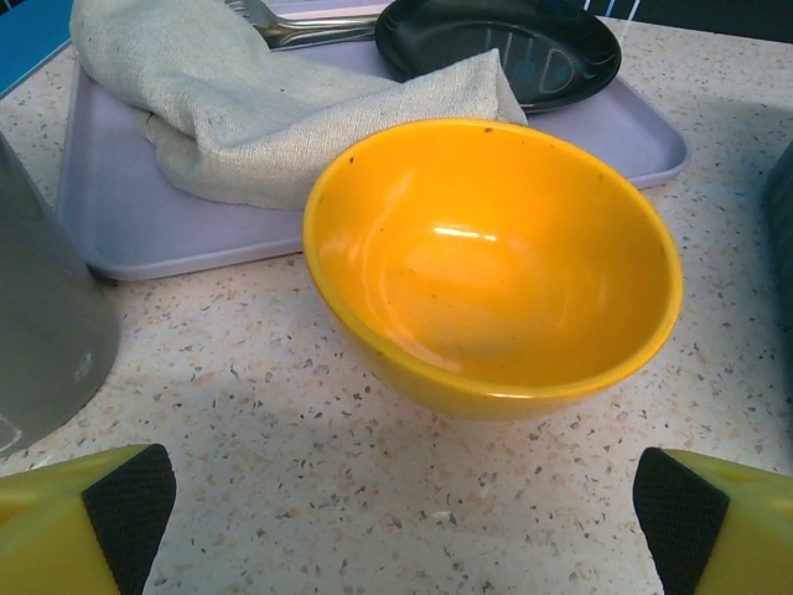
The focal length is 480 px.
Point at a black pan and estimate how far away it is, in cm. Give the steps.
Location: (508, 51)
Edges: (382, 56), (621, 56)
Apparent span = 621 - 382 = 239 px
Physical span ~ 14.4 cm
Depth = focal length * physical span / apparent span = 480 * 14.4 / 239 = 28.9 cm
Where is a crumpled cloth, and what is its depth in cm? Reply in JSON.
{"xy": [249, 101], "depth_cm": 22.1}
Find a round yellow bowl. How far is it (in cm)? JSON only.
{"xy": [496, 260], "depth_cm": 19.2}
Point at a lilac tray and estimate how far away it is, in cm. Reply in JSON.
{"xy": [620, 138], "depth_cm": 27.1}
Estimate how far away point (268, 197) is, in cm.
19.7
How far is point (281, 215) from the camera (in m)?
0.212
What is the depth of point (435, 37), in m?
0.311
